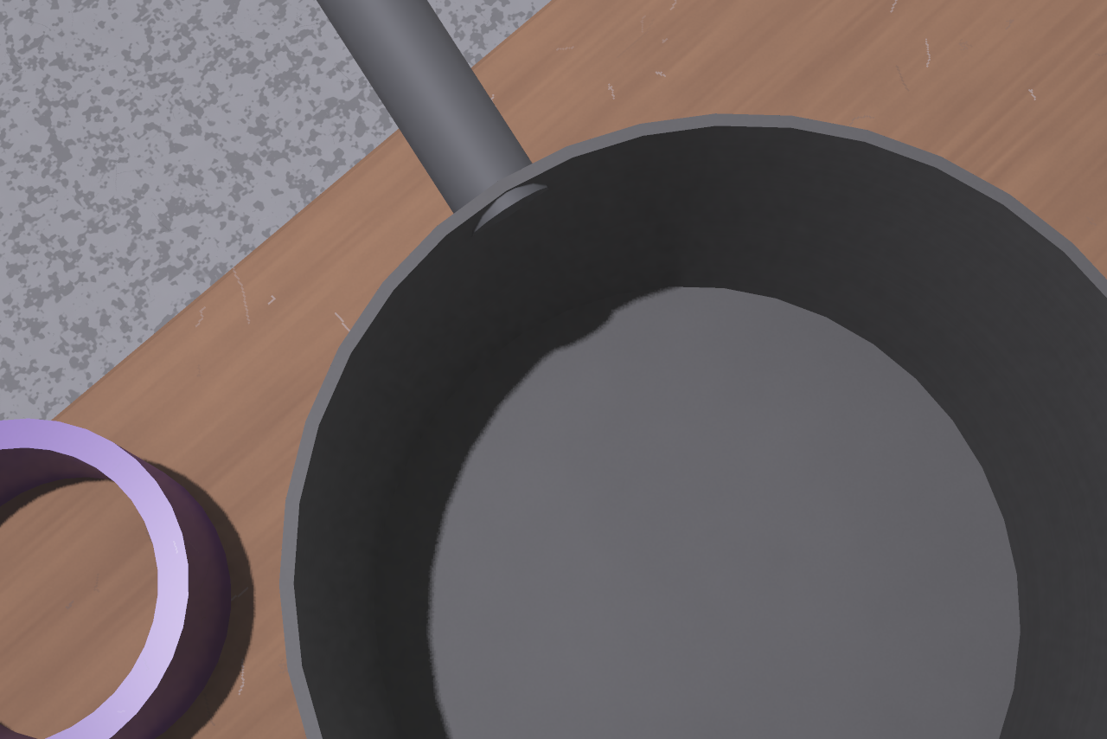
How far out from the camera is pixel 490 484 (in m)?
0.389

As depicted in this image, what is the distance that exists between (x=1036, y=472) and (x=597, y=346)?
0.130 metres

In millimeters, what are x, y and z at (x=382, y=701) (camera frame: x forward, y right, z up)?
(361, -47, -91)

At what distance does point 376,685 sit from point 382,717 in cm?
1.1

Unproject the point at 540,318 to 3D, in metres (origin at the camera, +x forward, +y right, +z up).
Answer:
(0.395, -0.004, 0.015)

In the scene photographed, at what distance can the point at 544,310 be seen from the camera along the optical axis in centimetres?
39.0

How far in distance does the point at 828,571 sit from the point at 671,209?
120 millimetres

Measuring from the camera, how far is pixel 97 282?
1.138 m

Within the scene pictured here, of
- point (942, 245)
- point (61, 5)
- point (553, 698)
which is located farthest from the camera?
point (61, 5)

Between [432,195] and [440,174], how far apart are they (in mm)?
118

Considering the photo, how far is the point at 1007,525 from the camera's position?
386mm

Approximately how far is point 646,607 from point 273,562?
11.0 centimetres

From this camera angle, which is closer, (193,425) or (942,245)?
(942,245)

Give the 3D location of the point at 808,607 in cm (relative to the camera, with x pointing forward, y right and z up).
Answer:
(38.1, 7.4, -6.9)

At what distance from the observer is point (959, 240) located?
0.317 metres

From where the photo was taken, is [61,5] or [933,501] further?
[61,5]

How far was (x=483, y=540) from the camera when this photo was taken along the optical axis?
1.262 ft

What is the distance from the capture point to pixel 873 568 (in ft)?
1.259

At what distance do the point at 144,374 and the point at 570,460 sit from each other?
133 mm

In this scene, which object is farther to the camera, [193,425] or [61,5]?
[61,5]

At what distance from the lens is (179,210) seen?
115.4 centimetres

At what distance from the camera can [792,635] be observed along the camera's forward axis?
379 mm

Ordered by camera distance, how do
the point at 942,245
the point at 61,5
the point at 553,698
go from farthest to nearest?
1. the point at 61,5
2. the point at 553,698
3. the point at 942,245
